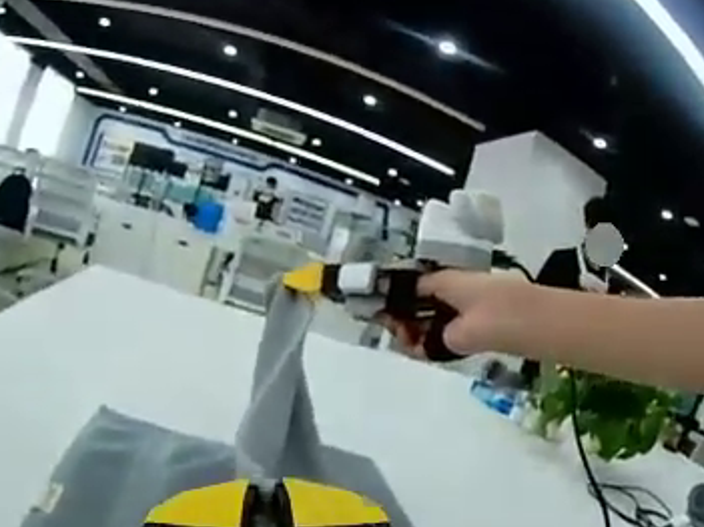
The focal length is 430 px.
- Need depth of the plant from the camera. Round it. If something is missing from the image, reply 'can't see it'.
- 76 centimeters.
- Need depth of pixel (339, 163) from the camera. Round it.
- 535 centimeters.
